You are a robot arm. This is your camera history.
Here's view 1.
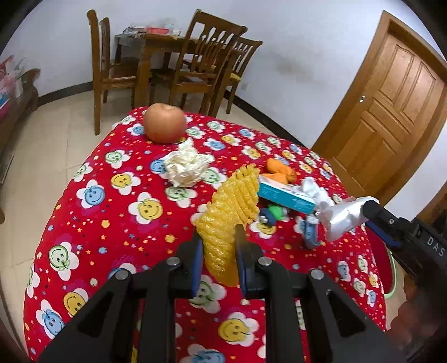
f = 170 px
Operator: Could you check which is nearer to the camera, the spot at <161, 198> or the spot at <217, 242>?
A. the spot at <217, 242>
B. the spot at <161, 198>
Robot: A
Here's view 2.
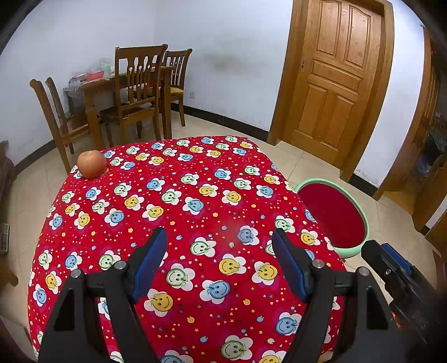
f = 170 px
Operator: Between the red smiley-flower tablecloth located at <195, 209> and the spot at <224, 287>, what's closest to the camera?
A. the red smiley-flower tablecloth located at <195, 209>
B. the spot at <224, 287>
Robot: B
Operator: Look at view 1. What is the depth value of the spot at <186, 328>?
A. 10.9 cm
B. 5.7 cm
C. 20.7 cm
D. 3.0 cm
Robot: A
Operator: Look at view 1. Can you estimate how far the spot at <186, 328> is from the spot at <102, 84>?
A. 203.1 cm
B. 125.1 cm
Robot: B
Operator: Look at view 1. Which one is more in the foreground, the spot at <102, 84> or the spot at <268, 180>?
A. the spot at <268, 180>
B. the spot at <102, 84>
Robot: A
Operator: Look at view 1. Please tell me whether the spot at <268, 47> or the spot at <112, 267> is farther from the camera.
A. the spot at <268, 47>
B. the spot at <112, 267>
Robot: A
